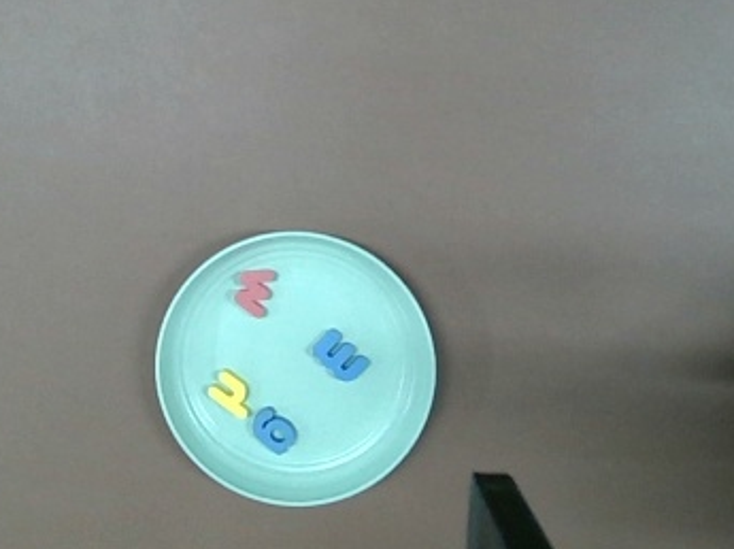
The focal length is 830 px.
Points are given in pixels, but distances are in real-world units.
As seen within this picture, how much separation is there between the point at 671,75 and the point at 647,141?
0.160ft

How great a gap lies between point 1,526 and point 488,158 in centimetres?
46.2

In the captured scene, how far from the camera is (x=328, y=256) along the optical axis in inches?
23.37

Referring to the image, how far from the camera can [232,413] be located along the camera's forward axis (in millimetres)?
613

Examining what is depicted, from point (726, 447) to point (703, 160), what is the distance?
210mm

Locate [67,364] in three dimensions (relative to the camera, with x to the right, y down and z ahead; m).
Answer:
(-0.225, 0.068, 0.607)

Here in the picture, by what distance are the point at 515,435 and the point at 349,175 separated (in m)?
0.23

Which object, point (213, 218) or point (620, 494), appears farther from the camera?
point (620, 494)

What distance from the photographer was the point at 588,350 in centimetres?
62.3

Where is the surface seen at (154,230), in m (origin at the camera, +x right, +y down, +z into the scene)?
(-0.157, -0.032, 0.594)

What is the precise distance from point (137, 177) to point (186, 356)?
136 mm

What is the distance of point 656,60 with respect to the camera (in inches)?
23.31

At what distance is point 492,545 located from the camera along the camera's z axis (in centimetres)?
14.1

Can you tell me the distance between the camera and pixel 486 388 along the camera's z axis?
624 mm

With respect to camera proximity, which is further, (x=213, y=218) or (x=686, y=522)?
(x=686, y=522)

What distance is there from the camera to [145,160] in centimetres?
58.5

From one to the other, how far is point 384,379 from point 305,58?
0.24 meters

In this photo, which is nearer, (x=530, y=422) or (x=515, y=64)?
(x=515, y=64)

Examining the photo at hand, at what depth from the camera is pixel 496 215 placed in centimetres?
60.4

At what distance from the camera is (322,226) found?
1.967 ft

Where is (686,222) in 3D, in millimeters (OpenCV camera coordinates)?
(226, -39, 611)
